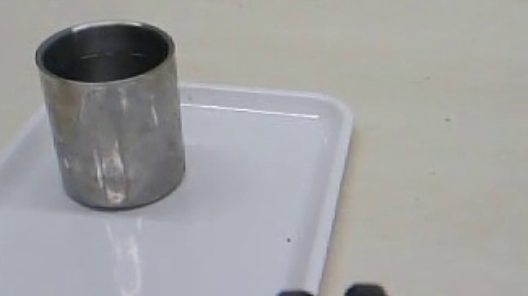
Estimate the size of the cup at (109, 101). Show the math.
True size ≈ 10.5 cm
Edges: (102, 22), (120, 208)
Apparent size = √((120 − 102)² + (208 − 22)²) = 187 px
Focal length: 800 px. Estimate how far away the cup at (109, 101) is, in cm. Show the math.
Depth = focal length × true size / apparent size = 800 × 10.5 / 187 = 44.9 cm
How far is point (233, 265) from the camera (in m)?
0.396
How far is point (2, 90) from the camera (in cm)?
54.1
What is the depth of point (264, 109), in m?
0.518
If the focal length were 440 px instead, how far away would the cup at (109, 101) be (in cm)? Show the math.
Depth = focal length × true size / apparent size = 440 × 10.5 / 187 = 24.7 cm
